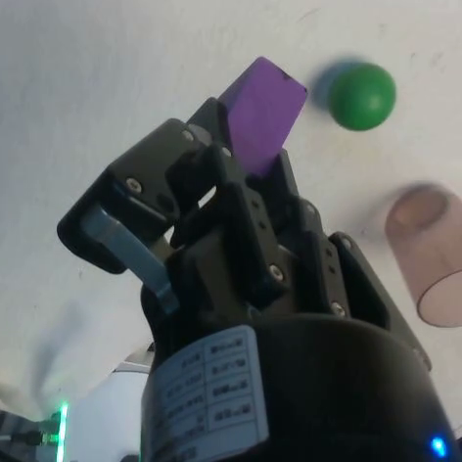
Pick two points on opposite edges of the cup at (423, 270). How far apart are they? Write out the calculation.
Physical span ~ 11.1 cm
Edges: (423, 185), (423, 319)
Apparent span = 319 - 185 = 134 px
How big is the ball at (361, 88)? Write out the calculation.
Physical span ~ 4.2 cm
Edges: (361, 65), (361, 130)
Apparent span = 130 - 65 = 65 px
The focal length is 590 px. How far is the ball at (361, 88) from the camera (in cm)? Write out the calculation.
Distance = focal length * physical span / apparent span = 590 * 4.2 / 65 = 38.1 cm
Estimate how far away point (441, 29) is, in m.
0.391
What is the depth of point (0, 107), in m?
0.422
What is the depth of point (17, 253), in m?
0.519
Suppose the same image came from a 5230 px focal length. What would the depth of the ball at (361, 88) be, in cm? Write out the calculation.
Distance = focal length * physical span / apparent span = 5230 * 4.2 / 65 = 337.9 cm
